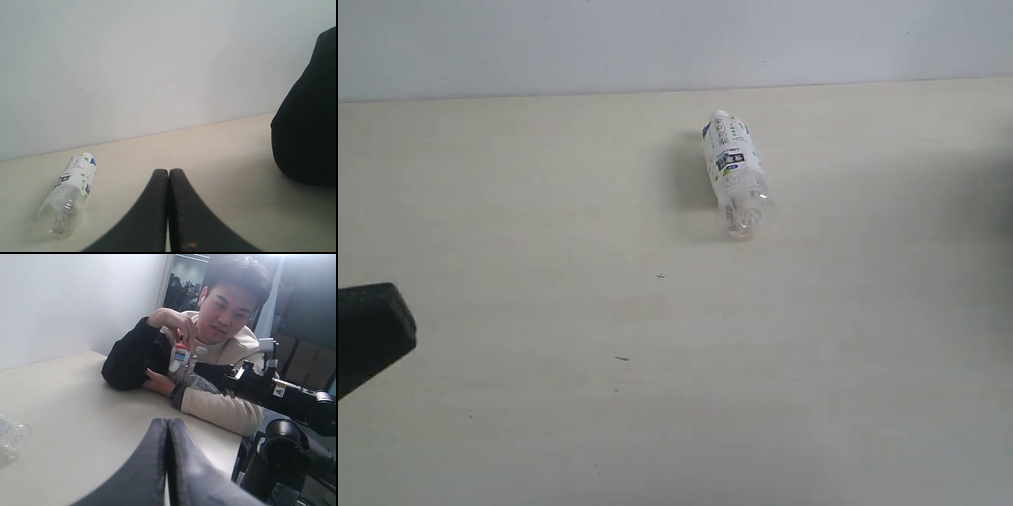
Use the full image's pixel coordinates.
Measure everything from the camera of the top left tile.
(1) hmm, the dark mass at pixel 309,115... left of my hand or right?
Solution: right
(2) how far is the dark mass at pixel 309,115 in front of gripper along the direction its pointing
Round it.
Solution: 0.21 m
